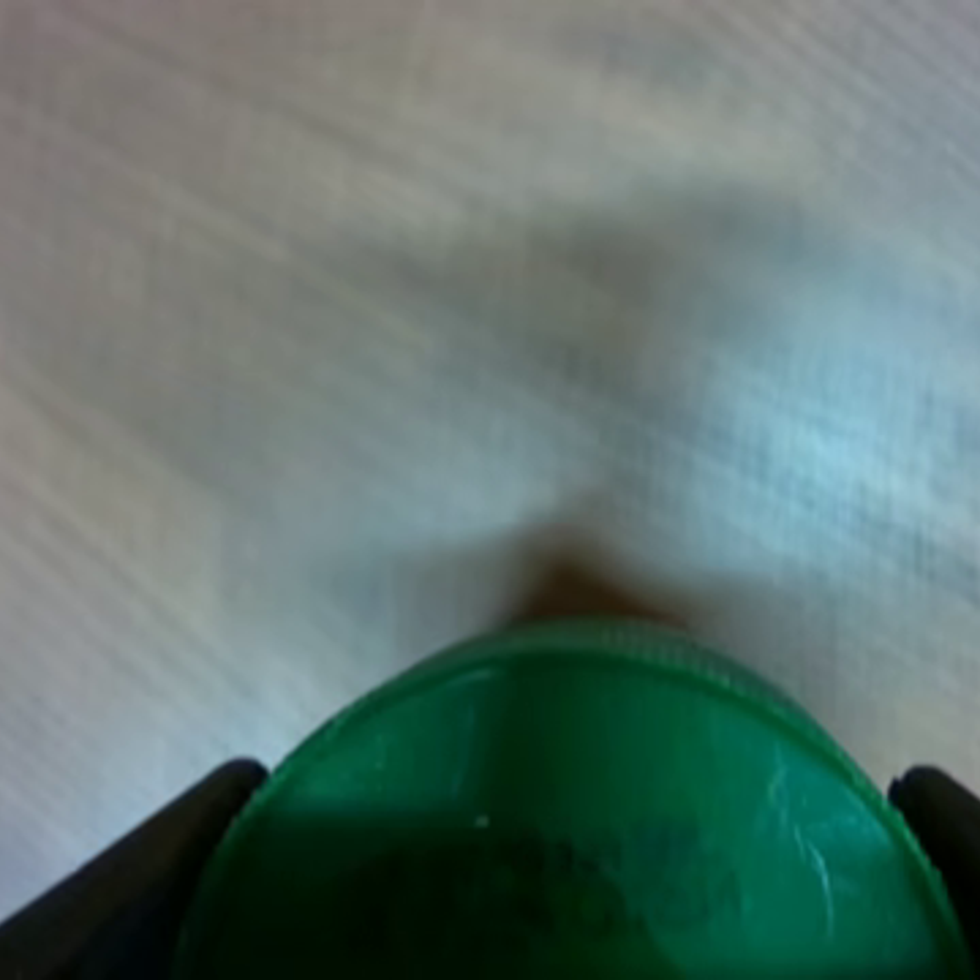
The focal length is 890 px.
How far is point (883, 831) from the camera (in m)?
0.07
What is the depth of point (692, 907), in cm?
7.0
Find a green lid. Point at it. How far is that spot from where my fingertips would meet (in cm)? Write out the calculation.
Where the fingertips would meet: at (589, 810), depth ≈ 9.5 cm
Green lid: at (573, 812), depth ≈ 7.0 cm
Ahead = object depth - fingertip depth = 7.0 - 9.5 = -2.5 cm
Right of the fingertips ≈ -0.1 cm
Down from the fingertips ≈ -0.9 cm
Distance = √(ahead² + right² + down²) = √((-2.5)² + (-0.1)² + (-0.9)²) = 2.7 cm
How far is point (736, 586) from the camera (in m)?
0.16
